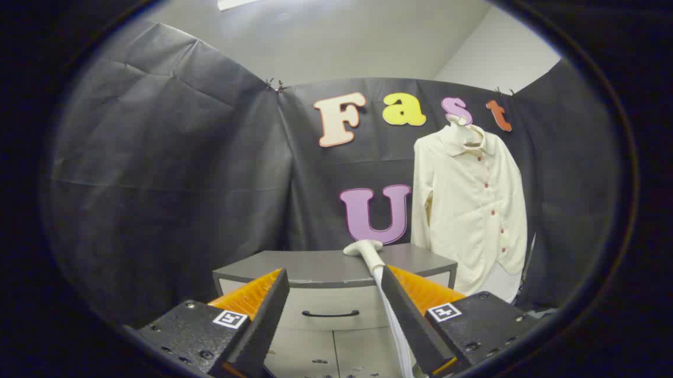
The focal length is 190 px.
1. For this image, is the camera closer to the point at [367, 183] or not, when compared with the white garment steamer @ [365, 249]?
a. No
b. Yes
a. No
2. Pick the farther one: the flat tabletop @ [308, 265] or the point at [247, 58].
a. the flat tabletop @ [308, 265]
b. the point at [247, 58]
b. the point at [247, 58]
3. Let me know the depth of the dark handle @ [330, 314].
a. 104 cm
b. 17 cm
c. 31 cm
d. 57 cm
c. 31 cm
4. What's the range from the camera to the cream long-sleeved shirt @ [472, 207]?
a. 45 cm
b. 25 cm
a. 45 cm
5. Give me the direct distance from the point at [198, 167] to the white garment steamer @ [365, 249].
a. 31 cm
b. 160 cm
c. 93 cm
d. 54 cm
d. 54 cm
